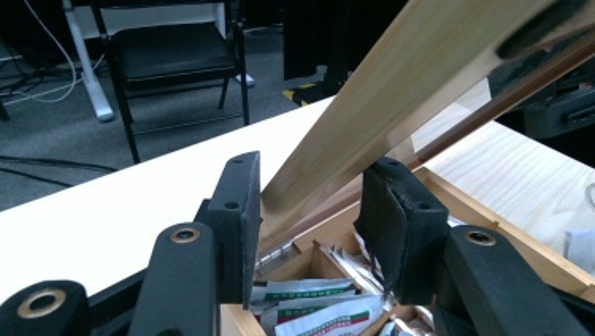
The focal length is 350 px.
Report the point-to-point distance between the surface at column 189, row 65 and the surface at column 83, row 240.
Taking depth into account, the surface at column 189, row 65 and the surface at column 83, row 240 are 90.4 cm apart.
Identify the one closer to the camera: the surface at column 83, row 240 or the surface at column 297, row 233.
Looking at the surface at column 83, row 240 and the surface at column 297, row 233, the camera sits closer to the surface at column 297, row 233.
Any idea how far the surface at column 89, row 255 is from the surface at column 297, row 233?
The vector from the surface at column 89, row 255 to the surface at column 297, row 233 has a length of 20.4 cm.
the surface at column 189, row 65 further than 190 cm from cam
Nope.
